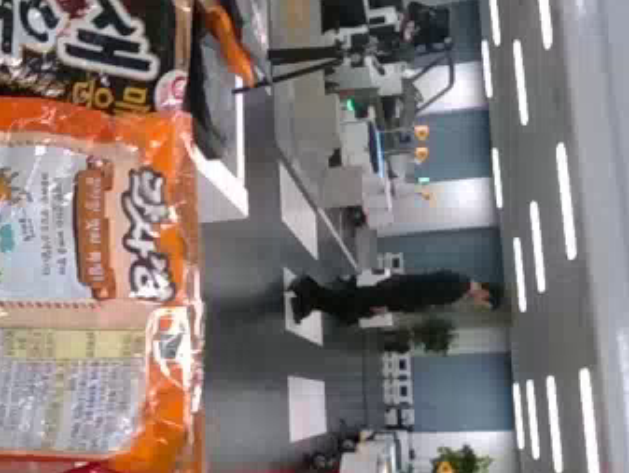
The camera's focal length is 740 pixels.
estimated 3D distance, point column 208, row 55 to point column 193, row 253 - 124.4 cm
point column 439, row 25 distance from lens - 224.4 cm
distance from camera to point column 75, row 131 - 30.2 cm
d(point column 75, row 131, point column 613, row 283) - 22.3 cm
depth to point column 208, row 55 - 150.7 cm
